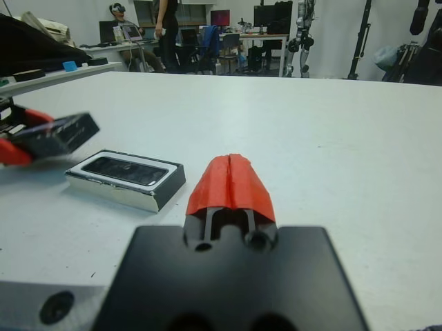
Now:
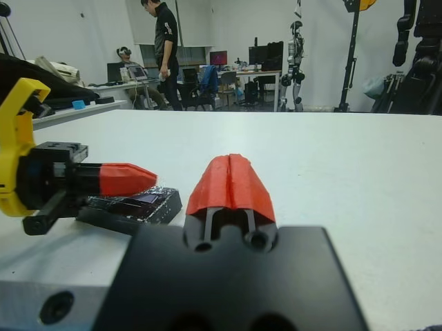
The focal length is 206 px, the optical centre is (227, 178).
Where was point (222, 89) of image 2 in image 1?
[224, 54]
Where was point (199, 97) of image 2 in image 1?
[199, 62]
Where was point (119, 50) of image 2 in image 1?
[112, 7]
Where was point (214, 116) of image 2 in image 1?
[214, 82]
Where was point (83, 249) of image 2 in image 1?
[79, 220]
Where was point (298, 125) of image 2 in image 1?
[308, 94]
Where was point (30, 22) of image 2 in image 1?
out of view
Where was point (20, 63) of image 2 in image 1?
[5, 19]
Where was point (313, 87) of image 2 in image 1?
[322, 54]
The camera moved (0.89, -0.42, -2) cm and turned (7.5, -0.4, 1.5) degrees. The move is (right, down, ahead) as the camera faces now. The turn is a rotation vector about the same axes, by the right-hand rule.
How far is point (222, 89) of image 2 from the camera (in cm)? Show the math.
Match in image 1: (224, 54)
Lens distortion: small
With the camera's turn undone = (224, 54) rotated by (-7.5, 0.4, -1.5) degrees = (223, 88)
Shift in x = 223 - 222 = 1 px, too small to triangulate
Depth by eye: about 255.5 cm
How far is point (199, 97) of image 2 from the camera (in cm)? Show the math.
Match in image 1: (199, 62)
Lens distortion: small
With the camera's turn undone = (199, 62) rotated by (-7.5, 0.4, -1.5) degrees = (200, 96)
Shift in x = 200 - 199 = 1 px, too small to triangulate
Depth by eye: about 237.2 cm
